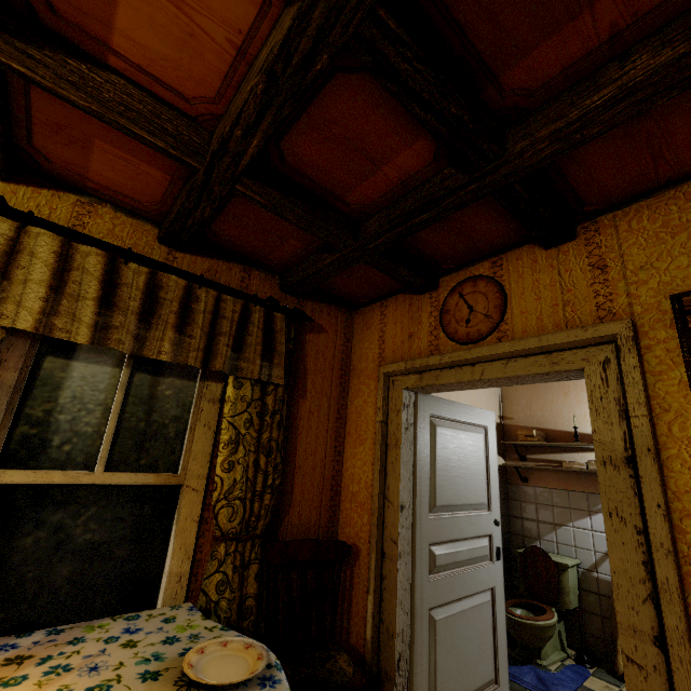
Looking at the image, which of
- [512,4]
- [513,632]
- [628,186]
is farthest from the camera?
[513,632]

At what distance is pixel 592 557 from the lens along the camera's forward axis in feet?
11.4

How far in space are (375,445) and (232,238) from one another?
67.0 inches

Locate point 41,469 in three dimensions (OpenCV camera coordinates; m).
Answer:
(-1.45, 0.59, 1.65)

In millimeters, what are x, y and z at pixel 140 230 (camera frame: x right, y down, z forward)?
(-1227, -690, 2072)

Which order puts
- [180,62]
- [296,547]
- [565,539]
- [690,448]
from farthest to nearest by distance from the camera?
[565,539]
[296,547]
[690,448]
[180,62]

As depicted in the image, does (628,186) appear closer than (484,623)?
Yes

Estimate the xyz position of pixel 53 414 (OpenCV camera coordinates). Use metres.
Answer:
(-1.45, 0.34, 1.71)

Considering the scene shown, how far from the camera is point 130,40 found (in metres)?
1.17

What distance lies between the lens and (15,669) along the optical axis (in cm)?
117

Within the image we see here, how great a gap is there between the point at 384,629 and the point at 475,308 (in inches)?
79.6

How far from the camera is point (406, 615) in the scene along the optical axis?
6.84 ft

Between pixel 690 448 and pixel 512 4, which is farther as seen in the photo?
pixel 690 448

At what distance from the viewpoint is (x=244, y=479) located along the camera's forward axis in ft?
6.71

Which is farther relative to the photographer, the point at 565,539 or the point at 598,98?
the point at 565,539

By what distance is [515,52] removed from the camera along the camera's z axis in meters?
1.11

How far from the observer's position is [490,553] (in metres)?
2.74

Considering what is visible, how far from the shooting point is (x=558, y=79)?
118 centimetres

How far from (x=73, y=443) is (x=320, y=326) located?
1717mm

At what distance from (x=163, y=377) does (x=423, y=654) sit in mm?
2282

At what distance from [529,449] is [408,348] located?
2.74 metres

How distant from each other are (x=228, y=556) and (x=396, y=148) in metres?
2.24

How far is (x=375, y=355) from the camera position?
2.76m
